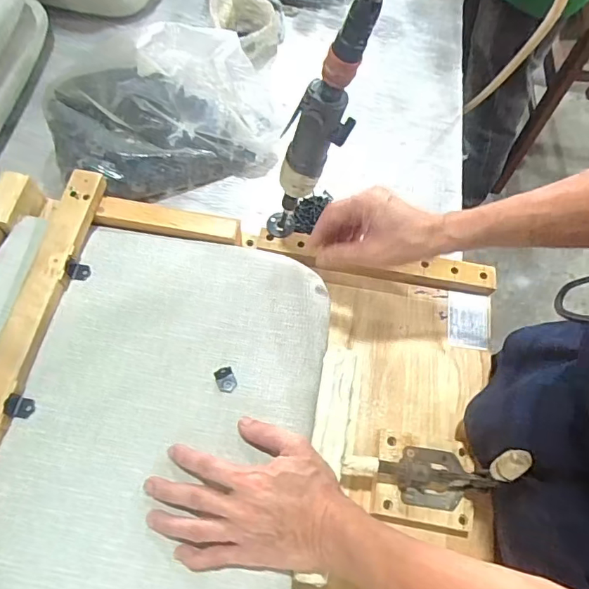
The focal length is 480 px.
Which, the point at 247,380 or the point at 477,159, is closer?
the point at 247,380

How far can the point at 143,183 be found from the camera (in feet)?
2.093

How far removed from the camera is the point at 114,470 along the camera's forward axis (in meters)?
0.438

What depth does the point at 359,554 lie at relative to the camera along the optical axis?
348 mm

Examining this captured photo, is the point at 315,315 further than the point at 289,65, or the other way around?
the point at 289,65

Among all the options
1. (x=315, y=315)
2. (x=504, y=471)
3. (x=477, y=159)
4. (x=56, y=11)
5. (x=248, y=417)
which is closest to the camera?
(x=504, y=471)

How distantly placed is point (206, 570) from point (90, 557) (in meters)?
0.099

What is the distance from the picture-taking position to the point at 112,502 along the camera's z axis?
0.428 m

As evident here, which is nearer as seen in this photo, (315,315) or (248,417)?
(248,417)

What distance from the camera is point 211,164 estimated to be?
0.657 meters

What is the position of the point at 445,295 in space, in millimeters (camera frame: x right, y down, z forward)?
(189, 1, 604)

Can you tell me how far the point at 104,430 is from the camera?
45.2 centimetres

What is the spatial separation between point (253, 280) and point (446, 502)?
0.302 metres

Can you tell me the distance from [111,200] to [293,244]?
0.725 feet

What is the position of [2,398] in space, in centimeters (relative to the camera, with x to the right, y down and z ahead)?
(-26.9, 9.6, 44.4)

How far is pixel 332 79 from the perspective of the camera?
39.1cm

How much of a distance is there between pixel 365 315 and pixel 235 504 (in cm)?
27.7

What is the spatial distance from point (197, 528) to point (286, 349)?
0.183 m

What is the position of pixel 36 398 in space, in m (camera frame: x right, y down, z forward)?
(-0.246, 0.099, 0.460)

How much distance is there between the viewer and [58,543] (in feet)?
1.354

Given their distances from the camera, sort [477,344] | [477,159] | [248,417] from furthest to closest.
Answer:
[477,159] → [477,344] → [248,417]

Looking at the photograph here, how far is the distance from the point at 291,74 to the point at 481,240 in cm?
46.8

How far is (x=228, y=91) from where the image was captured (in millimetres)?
641
